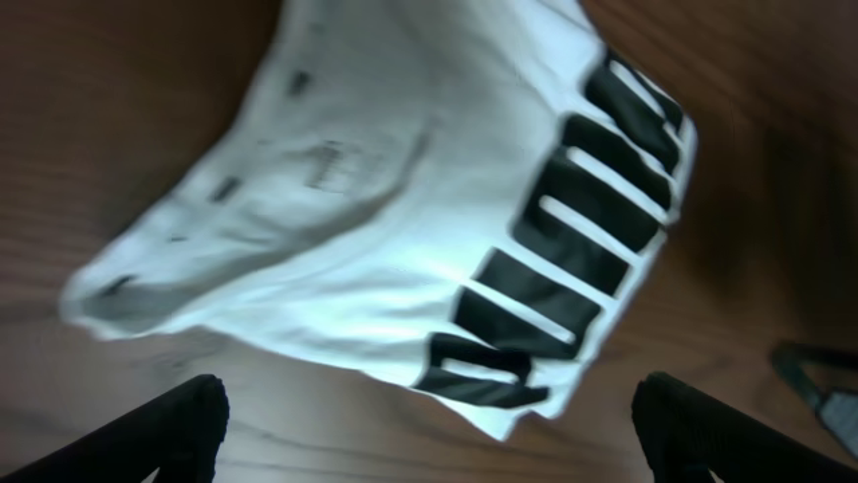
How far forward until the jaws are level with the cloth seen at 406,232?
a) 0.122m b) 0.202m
a
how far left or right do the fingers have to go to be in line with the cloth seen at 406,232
0.011m left
